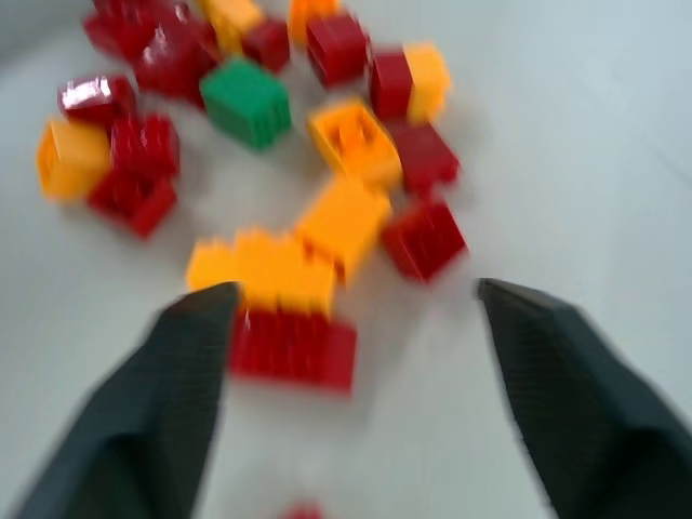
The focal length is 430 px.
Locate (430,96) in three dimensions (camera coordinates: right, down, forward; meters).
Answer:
(0.051, -0.092, 0.240)

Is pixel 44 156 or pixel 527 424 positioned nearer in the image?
pixel 527 424

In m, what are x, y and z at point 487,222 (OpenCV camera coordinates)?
(0.080, -0.020, 0.233)

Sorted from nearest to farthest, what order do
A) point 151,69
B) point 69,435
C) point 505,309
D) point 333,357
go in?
point 69,435
point 505,309
point 333,357
point 151,69

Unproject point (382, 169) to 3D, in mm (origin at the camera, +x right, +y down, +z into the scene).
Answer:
(21, -45, 213)

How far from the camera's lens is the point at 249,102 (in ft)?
0.724

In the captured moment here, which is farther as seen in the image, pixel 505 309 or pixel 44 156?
pixel 44 156

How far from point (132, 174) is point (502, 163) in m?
0.204

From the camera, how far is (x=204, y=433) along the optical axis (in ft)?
0.251

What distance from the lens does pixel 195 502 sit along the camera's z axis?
0.249ft

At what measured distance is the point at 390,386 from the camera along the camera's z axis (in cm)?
18.9

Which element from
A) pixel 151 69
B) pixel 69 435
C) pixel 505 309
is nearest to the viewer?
pixel 69 435

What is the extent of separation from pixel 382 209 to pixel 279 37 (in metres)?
0.134

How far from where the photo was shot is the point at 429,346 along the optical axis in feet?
0.649

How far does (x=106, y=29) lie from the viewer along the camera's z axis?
0.243 meters

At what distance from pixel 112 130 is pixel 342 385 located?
0.549 feet

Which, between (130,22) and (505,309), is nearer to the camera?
(505,309)

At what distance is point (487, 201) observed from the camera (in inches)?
9.44

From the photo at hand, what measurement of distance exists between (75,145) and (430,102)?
0.186 m

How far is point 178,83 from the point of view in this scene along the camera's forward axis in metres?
0.244

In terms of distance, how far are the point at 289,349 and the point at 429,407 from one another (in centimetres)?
6.8

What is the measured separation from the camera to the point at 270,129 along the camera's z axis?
23.5 cm
